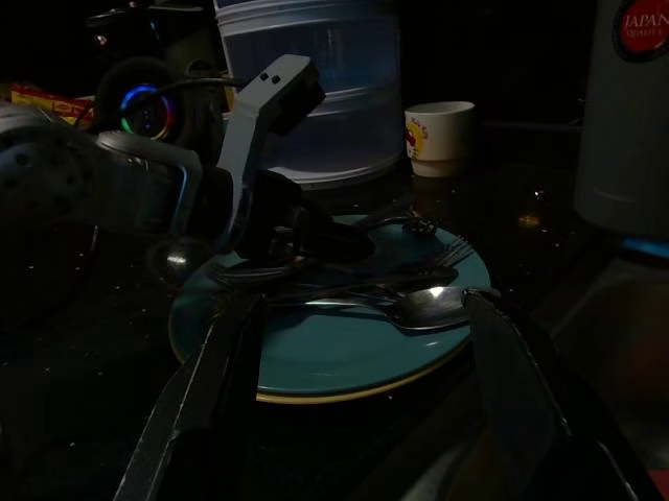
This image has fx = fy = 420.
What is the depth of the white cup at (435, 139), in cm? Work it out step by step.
Actual span ≈ 8.0 cm
Edges: (406, 139), (471, 139)
Apparent span = 471 − 406 = 65 px
Depth = focal length × actual span ÷ apparent span = 420 × 8.0 ÷ 65 = 51.7 cm
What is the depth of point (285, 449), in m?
0.201
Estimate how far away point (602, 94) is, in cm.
33.0
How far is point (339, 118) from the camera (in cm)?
52.0
